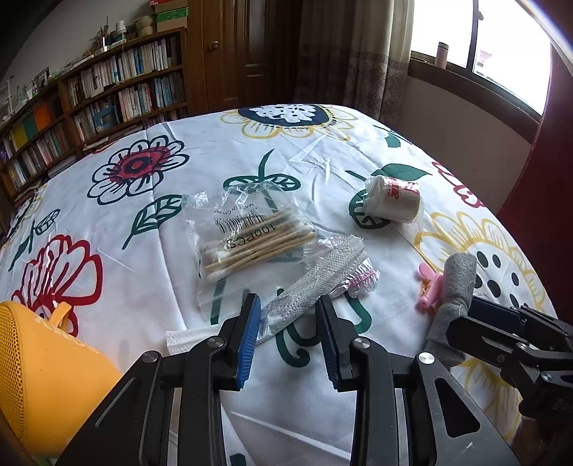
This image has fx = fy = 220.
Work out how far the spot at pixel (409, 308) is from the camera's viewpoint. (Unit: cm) ~13.1 centimetres.
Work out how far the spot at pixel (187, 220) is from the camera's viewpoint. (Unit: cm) ~16.2 centimetres.
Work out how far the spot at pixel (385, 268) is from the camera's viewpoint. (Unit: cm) ~15.1 centimetres.
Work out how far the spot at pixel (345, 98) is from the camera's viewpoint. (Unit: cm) ~113.1 centimetres.
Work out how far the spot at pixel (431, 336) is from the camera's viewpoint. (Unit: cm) ~11.0 centimetres.
